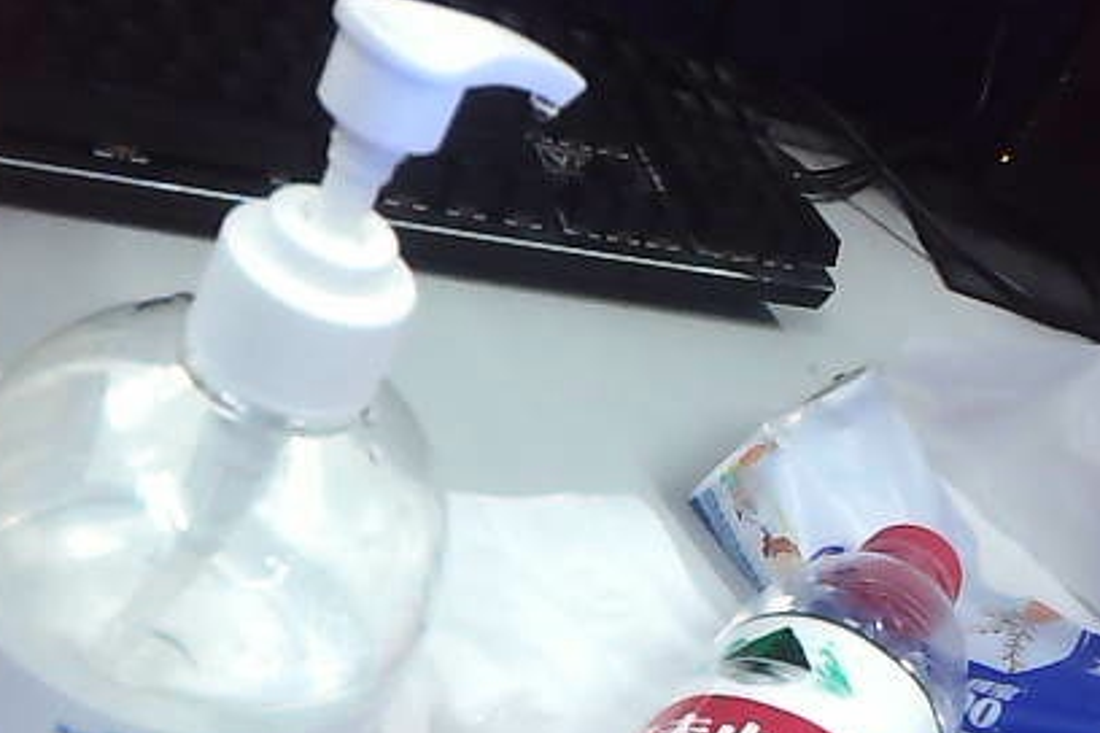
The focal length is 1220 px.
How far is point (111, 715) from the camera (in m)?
0.183
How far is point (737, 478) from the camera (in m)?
0.394
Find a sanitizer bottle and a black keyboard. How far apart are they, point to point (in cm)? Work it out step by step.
Sanitizer bottle: at (181, 567), depth ≈ 18.2 cm
Black keyboard: at (133, 63), depth ≈ 38.4 cm
Difference in the image plane ≈ 16.0 cm
Depth difference = 38.4 − 18.2 = 20.2 cm
Distance = √(difference in the image plane² + depth difference²) = √(16.0² + 20.2²) = 25.8 cm
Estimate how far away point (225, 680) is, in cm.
18.6
